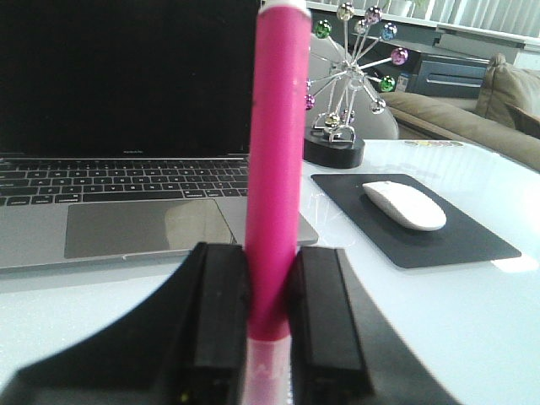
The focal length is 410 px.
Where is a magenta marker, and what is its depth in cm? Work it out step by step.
Pixel: (283, 20)
Endpoints: (248, 200), (298, 203)
Size in pixels = √((298 − 248)² + (203 − 200)²) = 50 px
Real size ≈ 1.3 cm
Distance from the camera = focal length × real size ÷ size in pixels = 410 × 1.3 ÷ 50 = 10.7 cm
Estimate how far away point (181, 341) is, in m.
0.076
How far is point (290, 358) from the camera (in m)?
0.103
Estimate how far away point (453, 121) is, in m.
1.359
